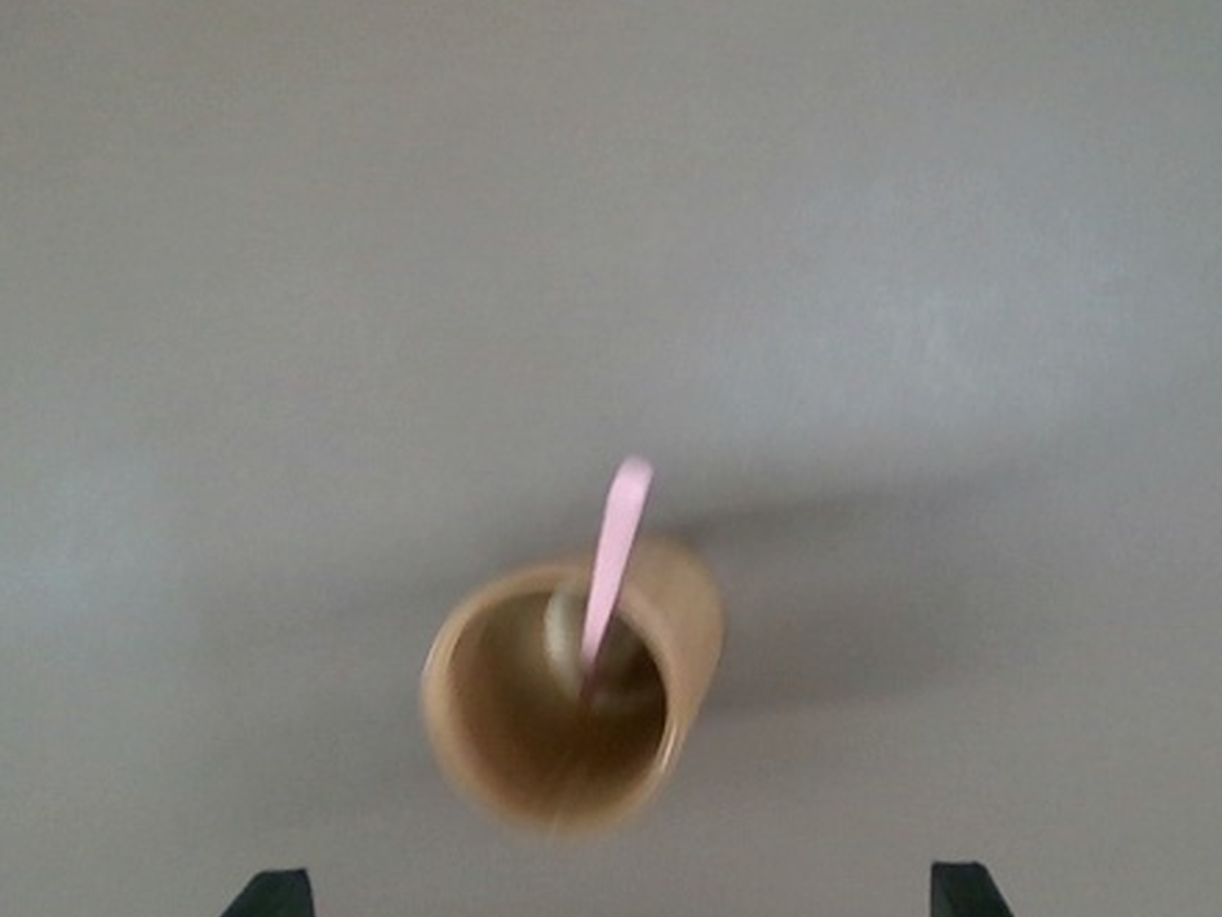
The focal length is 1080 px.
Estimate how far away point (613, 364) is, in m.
0.441
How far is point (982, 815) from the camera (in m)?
0.438
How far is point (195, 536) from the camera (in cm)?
46.6
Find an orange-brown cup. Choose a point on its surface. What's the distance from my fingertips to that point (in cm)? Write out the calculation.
Where the fingertips would meet: pixel (623, 887), depth ≈ 16.4 cm
Orange-brown cup: pixel (561, 763), depth ≈ 38.0 cm
Ahead = object depth - fingertip depth = 38.0 - 16.4 = 21.6 cm
Right of the fingertips ≈ -3.6 cm
Down from the fingertips ≈ 3.5 cm
Total distance = sqrt(ahead^2 + right^2 + down^2) = sqrt(21.6^2 + (-3.6)^2 + 3.5^2) = 22.2 cm
